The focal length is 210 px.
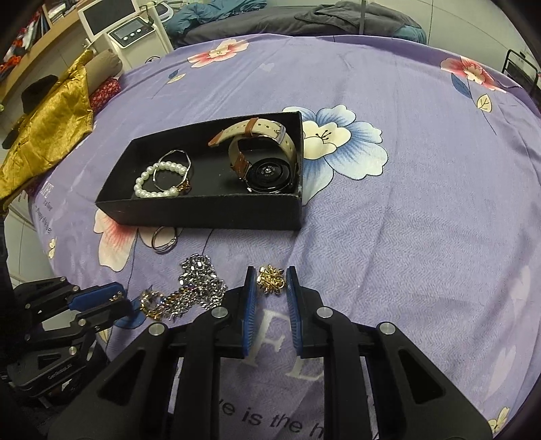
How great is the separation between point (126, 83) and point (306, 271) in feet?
2.722

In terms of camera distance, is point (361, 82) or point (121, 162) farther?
point (361, 82)

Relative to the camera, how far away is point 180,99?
1.012ft

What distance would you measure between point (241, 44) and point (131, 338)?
62.7 centimetres

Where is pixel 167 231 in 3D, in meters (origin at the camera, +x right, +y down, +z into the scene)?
(-0.095, 0.011, 0.177)

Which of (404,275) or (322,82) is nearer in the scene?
(404,275)

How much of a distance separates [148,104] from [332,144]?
0.389m

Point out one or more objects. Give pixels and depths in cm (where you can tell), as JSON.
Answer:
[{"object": "cloth", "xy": [405, 237], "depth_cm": 12.7}, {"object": "gold brooch", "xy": [269, 279], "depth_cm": 13.0}, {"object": "silver chain", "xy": [199, 281]}, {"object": "box", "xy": [209, 213], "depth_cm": 14.8}]

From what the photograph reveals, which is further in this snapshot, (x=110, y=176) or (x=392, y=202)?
(x=110, y=176)

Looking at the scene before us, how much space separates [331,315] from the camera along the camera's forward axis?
0.250 ft

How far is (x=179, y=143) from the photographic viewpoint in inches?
8.00

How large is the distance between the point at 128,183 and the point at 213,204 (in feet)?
0.481

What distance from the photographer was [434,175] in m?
0.143

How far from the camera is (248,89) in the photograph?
10.90 inches

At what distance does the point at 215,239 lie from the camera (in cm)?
16.4

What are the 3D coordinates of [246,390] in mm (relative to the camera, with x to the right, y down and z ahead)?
(-15, 112, 101)

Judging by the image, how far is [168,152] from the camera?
0.214 m

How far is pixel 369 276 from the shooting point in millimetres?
122
